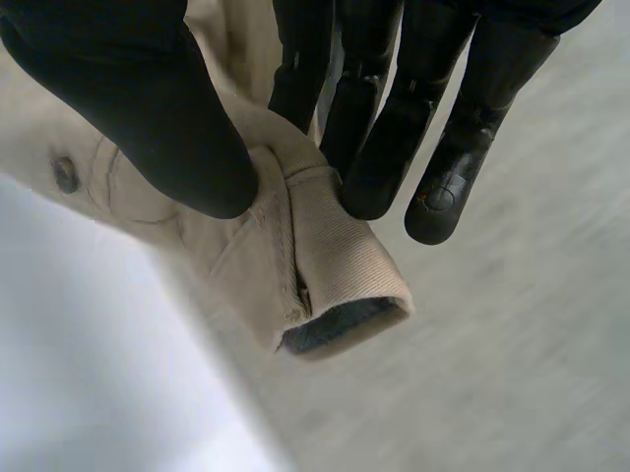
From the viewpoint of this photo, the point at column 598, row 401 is 458 mm away.
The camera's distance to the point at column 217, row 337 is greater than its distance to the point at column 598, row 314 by 114 mm.
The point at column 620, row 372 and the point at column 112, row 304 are 623 mm apart.
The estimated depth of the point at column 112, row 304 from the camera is 481 mm.
